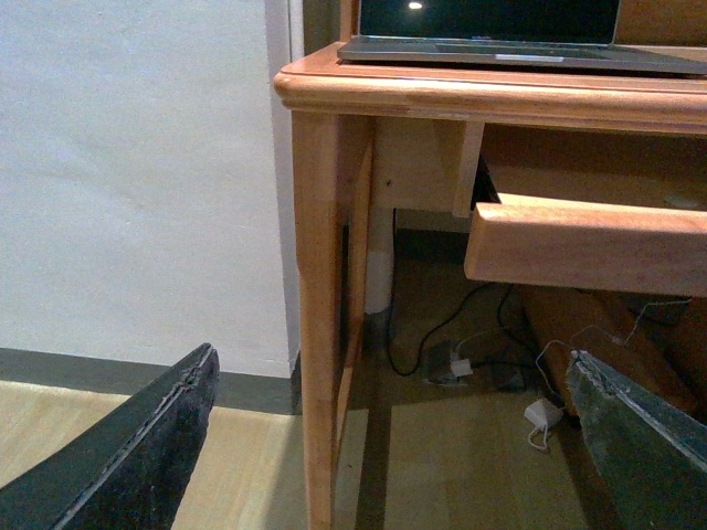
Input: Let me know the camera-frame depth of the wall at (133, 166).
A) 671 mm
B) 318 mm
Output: A)
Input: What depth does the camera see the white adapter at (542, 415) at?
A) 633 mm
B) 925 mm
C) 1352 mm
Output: B)
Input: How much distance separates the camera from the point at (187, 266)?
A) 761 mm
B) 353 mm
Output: A)
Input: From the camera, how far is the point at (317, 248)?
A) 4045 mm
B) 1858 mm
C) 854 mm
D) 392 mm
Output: D)
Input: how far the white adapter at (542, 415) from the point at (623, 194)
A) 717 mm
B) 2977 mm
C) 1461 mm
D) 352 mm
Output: A)
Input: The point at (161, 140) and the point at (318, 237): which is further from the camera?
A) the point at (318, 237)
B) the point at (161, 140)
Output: B)
